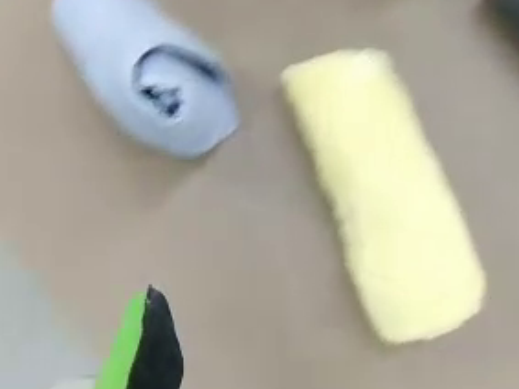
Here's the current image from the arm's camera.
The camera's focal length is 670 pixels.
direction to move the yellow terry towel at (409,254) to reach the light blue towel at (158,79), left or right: left
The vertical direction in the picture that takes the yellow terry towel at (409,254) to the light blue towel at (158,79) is up.
